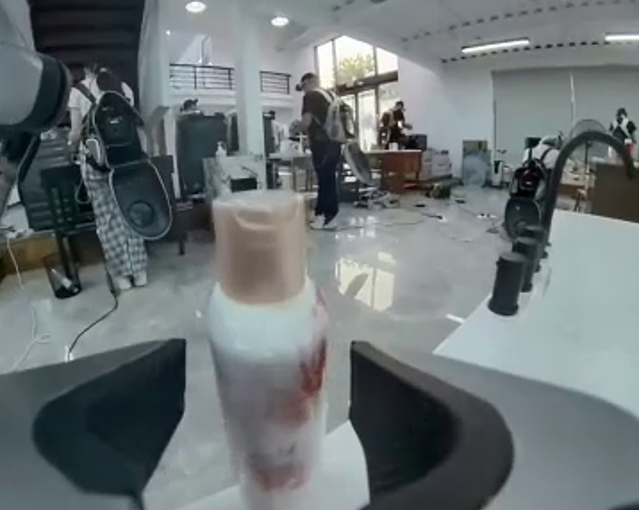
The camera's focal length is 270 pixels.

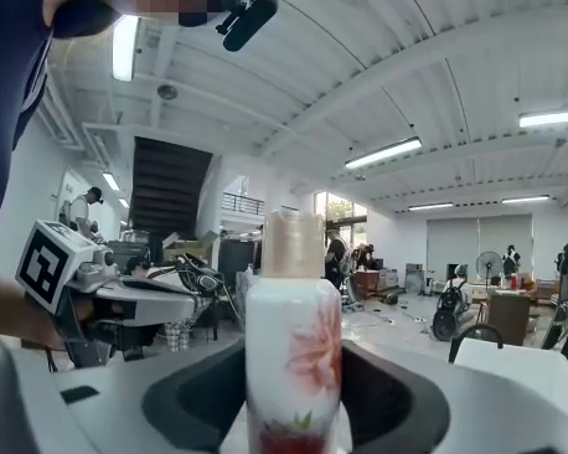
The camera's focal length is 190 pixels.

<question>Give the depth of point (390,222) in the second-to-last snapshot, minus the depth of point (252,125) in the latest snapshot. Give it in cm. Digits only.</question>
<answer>50</answer>
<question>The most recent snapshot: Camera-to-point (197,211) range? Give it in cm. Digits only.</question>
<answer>387</answer>
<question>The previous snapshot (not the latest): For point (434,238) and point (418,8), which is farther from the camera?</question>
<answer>point (418,8)</answer>
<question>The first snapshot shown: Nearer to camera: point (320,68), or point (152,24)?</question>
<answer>point (152,24)</answer>
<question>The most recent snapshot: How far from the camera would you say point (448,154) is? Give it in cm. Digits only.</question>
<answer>237</answer>
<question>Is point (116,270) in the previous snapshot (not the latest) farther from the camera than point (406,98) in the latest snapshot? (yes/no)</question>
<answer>No.</answer>
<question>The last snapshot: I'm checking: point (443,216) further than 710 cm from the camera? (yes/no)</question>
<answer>No.</answer>
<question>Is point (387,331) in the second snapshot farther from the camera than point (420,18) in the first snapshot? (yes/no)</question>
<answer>No.</answer>
